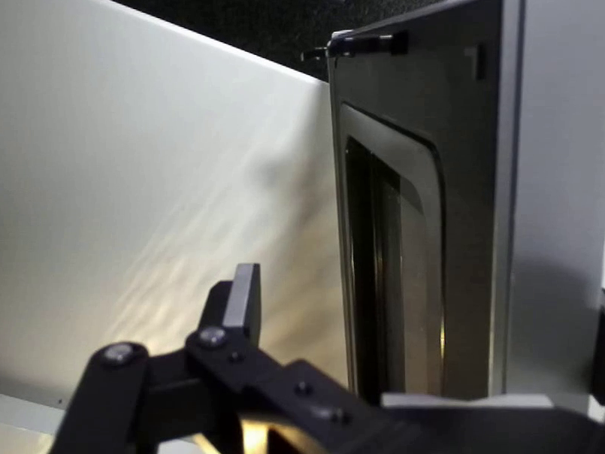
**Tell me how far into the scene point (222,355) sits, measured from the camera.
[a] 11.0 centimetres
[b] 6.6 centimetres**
a

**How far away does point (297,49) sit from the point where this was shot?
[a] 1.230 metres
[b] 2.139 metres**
a

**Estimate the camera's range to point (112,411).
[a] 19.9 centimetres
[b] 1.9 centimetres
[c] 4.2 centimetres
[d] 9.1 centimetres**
d

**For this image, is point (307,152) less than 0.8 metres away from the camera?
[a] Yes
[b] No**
a

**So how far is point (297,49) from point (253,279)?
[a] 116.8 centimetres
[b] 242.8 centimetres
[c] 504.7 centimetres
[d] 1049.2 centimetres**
a

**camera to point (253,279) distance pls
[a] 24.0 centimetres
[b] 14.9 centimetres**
b

